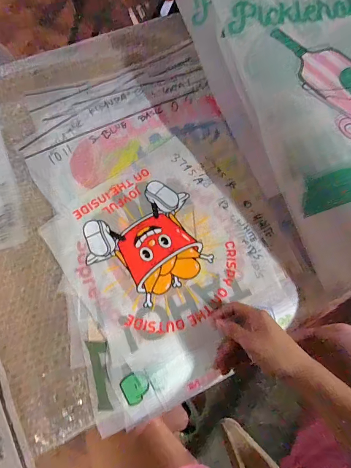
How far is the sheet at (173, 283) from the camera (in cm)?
47.2
